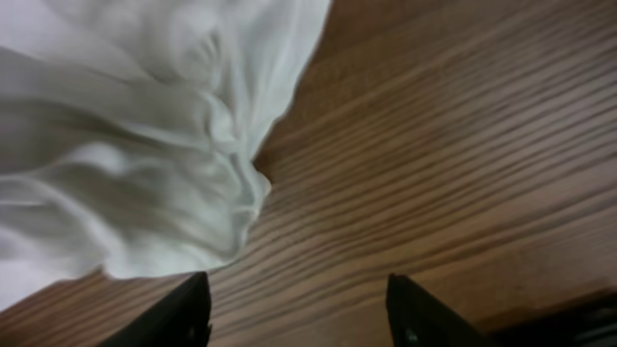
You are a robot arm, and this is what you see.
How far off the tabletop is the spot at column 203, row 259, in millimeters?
Approx. 15 mm
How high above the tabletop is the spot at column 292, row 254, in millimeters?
Approx. 0 mm
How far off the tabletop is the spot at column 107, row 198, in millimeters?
Approx. 15 mm
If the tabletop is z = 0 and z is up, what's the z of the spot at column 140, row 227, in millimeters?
Approx. 19 mm
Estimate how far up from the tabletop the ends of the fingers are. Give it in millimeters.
Approx. 102 mm
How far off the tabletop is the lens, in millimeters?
Approx. 173 mm
